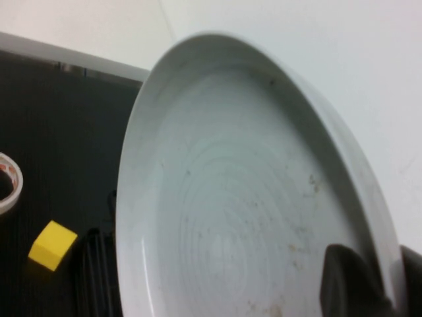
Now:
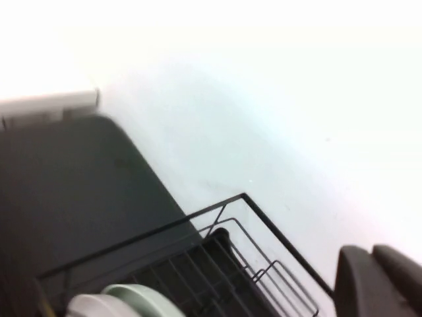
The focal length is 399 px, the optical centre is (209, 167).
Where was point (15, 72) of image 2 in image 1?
[127, 37]
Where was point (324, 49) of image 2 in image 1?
out of view
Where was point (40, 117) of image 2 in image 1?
[135, 81]
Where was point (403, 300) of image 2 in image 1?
on the gripper
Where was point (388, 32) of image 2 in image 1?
out of view
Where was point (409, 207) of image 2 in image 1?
out of view
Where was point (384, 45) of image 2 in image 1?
out of view
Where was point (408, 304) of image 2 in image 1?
on the gripper
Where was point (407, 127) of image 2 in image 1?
out of view
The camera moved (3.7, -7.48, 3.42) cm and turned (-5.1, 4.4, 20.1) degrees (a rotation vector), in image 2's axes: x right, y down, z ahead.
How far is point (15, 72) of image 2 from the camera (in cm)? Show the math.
Same point in image 1: (127, 37)
Lens distortion: small
With the camera's turn undone = (127, 37) rotated by (5.1, -4.4, -20.1) degrees = (43, 38)
Shift in y = 38 − 72 = -34 px
Pixels from centre = 38 − 167 = -129 px
Depth = (focal length × move down − pixels from centre × move ahead) / shift = (399 × (-7.48) − (-129) × 3.42) / (-34) = (-2984.52 − (-441.18)) / (-34) = -2543.34 / (-34) = 74.8 cm
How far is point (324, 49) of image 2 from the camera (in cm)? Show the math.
Same point in image 1: out of view, so can't triangulate
Estimated depth ≈ 40.0 cm
